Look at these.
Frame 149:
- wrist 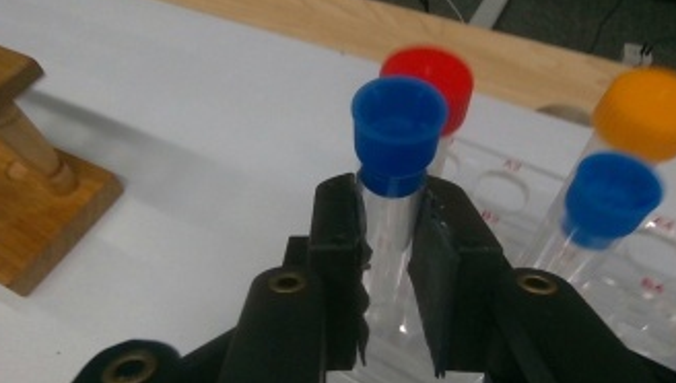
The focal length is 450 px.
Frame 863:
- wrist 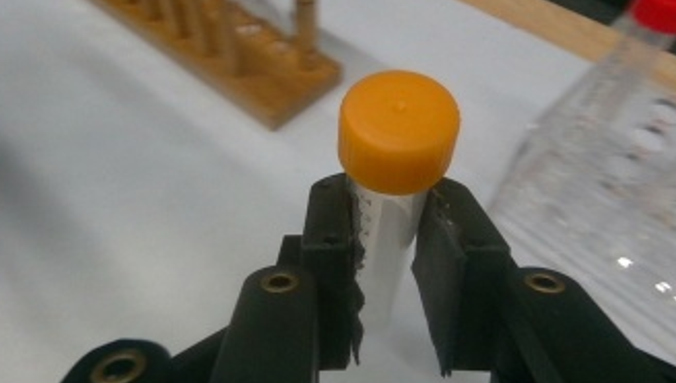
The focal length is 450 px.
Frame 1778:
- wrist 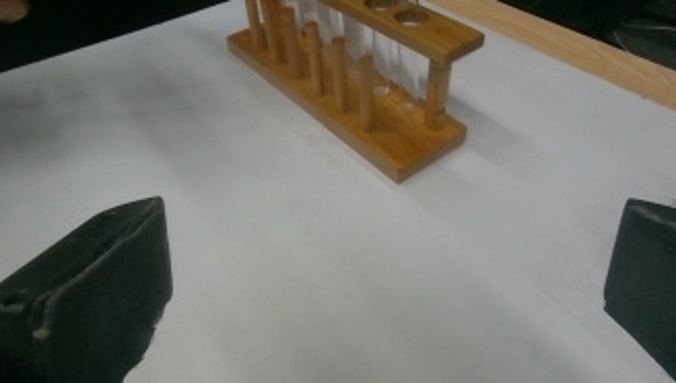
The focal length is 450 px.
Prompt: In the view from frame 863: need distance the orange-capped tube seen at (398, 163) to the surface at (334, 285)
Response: around 0.026 m

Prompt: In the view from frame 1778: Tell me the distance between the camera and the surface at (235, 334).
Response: around 0.233 m

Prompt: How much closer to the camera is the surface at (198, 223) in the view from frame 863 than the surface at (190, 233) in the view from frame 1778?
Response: 0.040 m

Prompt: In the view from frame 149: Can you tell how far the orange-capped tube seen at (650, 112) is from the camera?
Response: around 0.097 m

